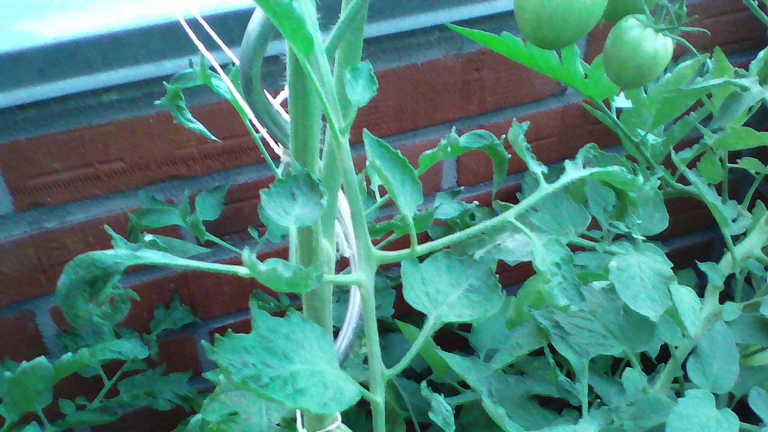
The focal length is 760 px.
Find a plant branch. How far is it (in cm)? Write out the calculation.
Position in the image: (485, 224)
Endpoints: (379, 263), (611, 168)
Size in the image = √((611 - 379)² + (263 - 168)²) = 251 px
Physical size ≈ 16.3 cm
Distance = focal length · physical size / size in the image = 760 · 16.3 / 251 = 49.4 cm
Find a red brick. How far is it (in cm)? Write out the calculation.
Position in the image: (448, 92)
Endpoints: (360, 111), (547, 78)
Size in the image = √((547 - 360)² + (111 - 78)²) = 190 px
Physical size ≈ 22.2 cm
Distance = focal length · physical size / size in the image = 760 · 22.2 / 190 = 88.8 cm
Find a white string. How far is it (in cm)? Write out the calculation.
Position in the image: (230, 87)
Endpoints: (175, 9), (283, 156)
Size in the image = √((283 - 175)² + (156 - 9)²) = 182 px
Physical size ≈ 12.9 cm
Distance = focal length · physical size / size in the image = 760 · 12.9 / 182 = 53.9 cm
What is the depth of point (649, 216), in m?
0.662
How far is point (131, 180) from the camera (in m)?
0.798
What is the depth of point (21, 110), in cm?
71.8
